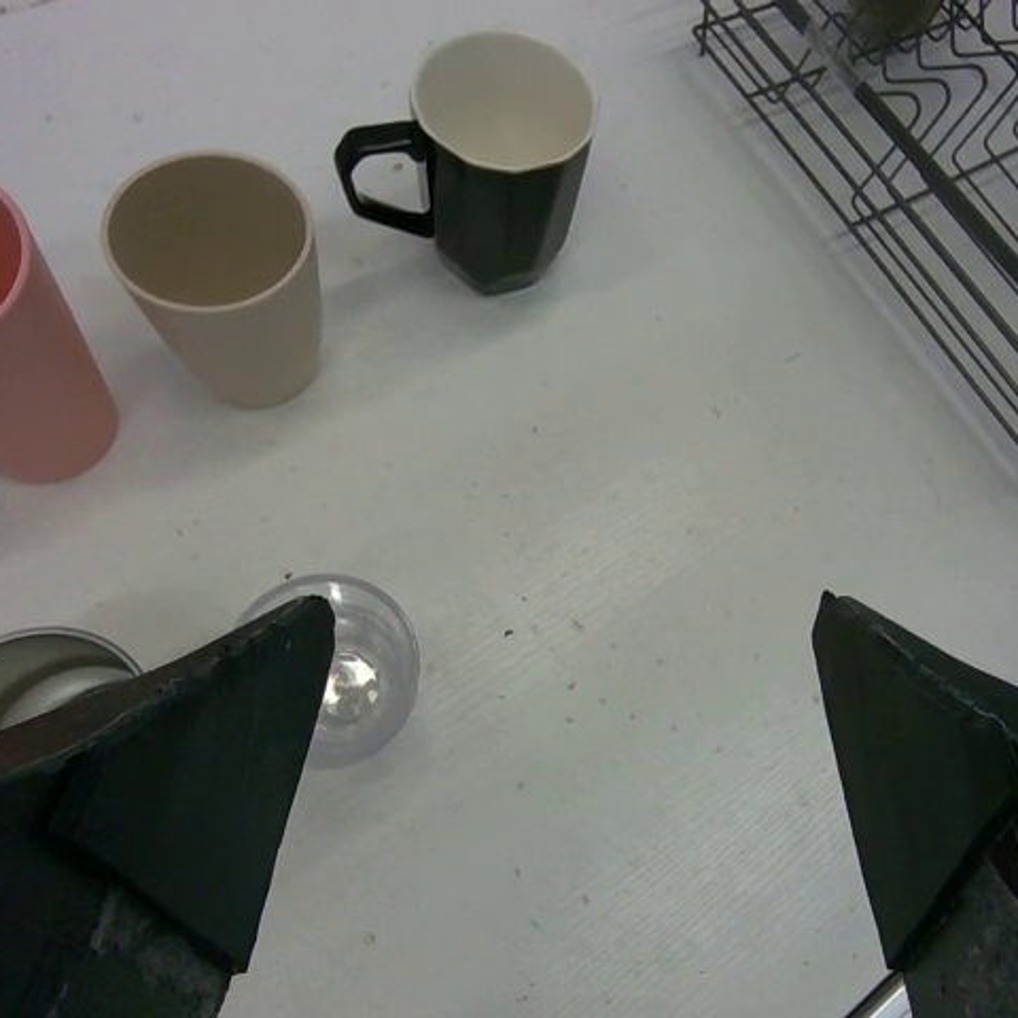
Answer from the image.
Prompt: To slide the salmon tumbler away from the black mug, which way should I push it, left or right, from the camera's view?
Response: Left.

Prompt: Would a left-to-right scan of this photo reach the black mug before the salmon tumbler?
Response: No.

